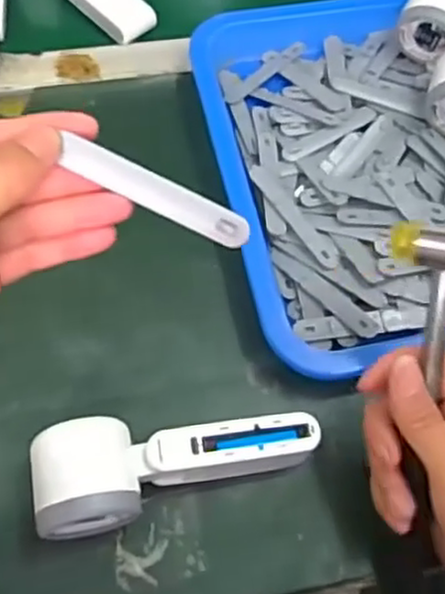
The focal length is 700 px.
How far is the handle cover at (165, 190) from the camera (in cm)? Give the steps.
Edges: (61, 147), (248, 238)
Physical size ≈ 9.0 cm
Size in pixels = sqrt((248 - 61)^2 + (238 - 147)^2) = 208 px
Distance from the camera = focal length * physical size / size in pixels = 700 * 9.0 / 208 = 30.3 cm
